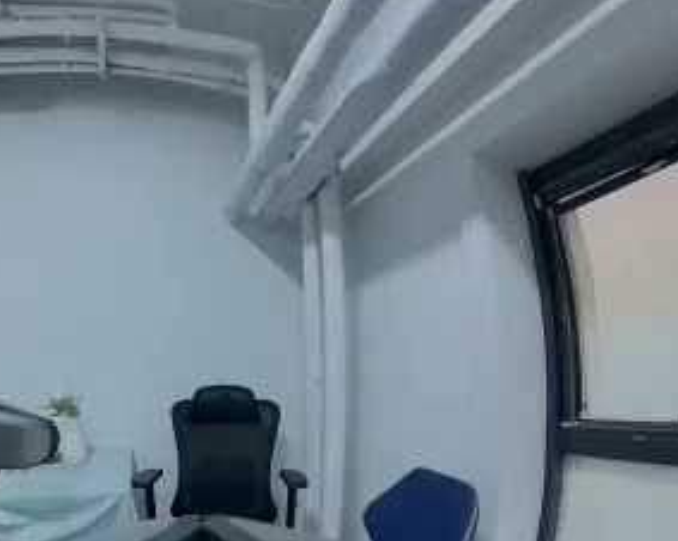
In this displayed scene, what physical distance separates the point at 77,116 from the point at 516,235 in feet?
7.32

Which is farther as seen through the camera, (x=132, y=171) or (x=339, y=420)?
(x=132, y=171)

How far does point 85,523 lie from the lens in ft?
2.44

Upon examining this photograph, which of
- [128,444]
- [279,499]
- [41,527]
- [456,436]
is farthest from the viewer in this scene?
[279,499]

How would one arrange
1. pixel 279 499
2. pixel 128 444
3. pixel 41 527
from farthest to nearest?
pixel 279 499 > pixel 128 444 > pixel 41 527

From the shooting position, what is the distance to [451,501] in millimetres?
909

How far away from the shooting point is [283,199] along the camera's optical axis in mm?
1853

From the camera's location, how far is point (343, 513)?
1.61 metres

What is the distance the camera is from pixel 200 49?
1.75 metres

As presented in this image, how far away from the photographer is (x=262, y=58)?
5.940 feet

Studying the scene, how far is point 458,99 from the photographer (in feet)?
4.35

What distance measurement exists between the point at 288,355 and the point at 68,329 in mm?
1190

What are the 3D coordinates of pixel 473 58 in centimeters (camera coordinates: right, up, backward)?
(45.5, 66.7, -116.6)

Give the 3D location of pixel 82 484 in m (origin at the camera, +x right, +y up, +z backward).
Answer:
(-0.812, -0.711, -0.847)

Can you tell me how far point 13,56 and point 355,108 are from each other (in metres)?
1.73

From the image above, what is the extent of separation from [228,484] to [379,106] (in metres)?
1.63

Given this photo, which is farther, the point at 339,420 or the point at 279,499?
the point at 279,499

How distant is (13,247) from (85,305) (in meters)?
0.51

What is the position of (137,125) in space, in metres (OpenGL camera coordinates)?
(-1.101, 0.912, -1.888)

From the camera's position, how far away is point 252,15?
7.357 ft

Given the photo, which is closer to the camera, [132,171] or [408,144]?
[408,144]

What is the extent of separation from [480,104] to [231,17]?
1862 millimetres

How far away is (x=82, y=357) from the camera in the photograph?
1391 millimetres
